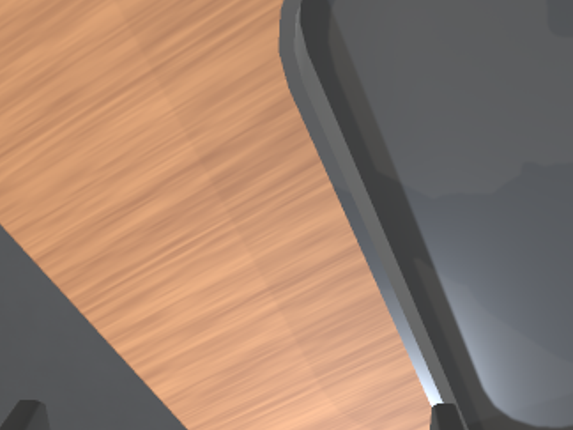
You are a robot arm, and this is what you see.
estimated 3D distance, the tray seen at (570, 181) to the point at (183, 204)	168 millimetres
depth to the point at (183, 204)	330 millimetres
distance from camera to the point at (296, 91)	257 millimetres
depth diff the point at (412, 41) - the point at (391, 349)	-72 millimetres
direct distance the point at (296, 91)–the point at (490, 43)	85 millimetres
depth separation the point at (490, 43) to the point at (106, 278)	64 millimetres
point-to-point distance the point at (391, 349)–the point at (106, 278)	140 millimetres
